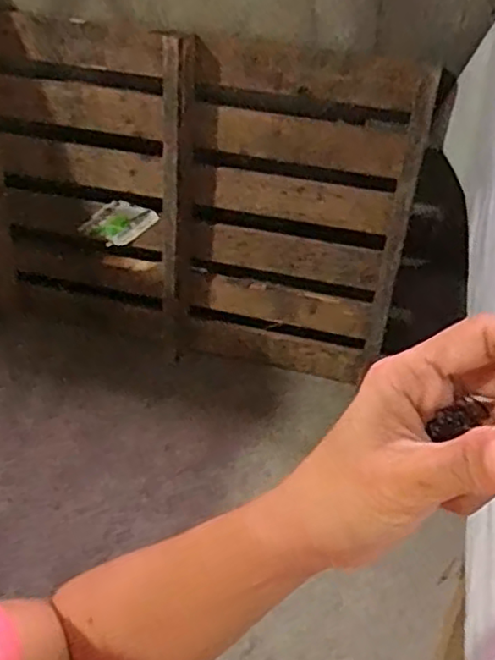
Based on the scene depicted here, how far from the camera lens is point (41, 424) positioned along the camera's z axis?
57.79 inches

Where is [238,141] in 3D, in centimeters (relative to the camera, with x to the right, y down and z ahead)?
(-1.9, -38.1, 131.8)

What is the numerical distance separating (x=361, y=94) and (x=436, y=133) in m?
0.16

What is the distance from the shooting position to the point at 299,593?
3.922 feet

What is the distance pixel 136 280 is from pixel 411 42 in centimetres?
77.3

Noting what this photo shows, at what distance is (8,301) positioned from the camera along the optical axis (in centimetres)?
155.3

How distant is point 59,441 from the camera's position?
1.45 m

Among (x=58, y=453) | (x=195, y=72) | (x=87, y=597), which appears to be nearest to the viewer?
(x=87, y=597)

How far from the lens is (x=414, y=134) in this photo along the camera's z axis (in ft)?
3.80

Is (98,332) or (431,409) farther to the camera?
(98,332)

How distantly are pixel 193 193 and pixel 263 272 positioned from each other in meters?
0.23

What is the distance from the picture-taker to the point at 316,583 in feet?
3.95

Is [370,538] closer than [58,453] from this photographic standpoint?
Yes

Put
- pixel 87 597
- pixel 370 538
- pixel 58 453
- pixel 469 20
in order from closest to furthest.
pixel 370 538, pixel 87 597, pixel 469 20, pixel 58 453

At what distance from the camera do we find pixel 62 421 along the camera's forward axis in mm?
1474

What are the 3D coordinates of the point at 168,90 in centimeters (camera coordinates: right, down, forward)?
(-14.7, -44.5, 121.9)

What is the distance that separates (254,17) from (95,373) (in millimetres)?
842

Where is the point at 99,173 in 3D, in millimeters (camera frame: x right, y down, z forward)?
(-321, -337, 1412)

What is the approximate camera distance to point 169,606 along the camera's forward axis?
0.30 metres

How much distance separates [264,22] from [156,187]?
1.283 ft

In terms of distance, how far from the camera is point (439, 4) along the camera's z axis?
1.11m

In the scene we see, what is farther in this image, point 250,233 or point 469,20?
point 250,233

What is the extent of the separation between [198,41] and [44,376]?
81.5 centimetres
